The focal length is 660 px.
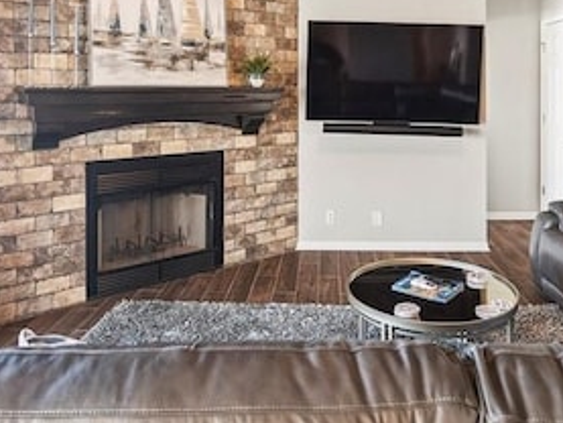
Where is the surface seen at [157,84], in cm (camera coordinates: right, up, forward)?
(-89, 92, 474)

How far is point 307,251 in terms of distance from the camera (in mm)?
5728

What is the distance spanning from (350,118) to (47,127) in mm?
2470

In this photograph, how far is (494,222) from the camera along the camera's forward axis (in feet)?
22.7

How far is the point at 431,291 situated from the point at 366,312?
394 mm

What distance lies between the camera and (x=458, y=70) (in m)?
5.39

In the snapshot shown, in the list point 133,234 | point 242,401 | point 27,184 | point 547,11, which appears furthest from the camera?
point 547,11

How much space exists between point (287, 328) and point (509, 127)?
4.27 meters

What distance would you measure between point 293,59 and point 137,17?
58.9 inches

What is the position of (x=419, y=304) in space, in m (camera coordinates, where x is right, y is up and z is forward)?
(0.62, -0.41, 2.94)

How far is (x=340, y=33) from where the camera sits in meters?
5.37

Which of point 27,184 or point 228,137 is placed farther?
point 228,137

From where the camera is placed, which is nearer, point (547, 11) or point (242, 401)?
point (242, 401)

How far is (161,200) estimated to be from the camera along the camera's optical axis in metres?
4.99

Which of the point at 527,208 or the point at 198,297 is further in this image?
the point at 527,208

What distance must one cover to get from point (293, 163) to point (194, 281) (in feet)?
4.71

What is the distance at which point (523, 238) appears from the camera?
6203 millimetres

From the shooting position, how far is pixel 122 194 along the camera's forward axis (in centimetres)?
467

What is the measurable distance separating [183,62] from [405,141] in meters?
2.03

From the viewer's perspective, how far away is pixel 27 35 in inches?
159

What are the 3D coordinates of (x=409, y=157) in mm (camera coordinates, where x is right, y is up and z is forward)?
(1125, 476, 5657)

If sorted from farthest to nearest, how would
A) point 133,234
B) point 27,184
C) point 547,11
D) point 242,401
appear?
point 547,11 > point 133,234 > point 27,184 > point 242,401

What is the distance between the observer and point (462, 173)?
5645 mm
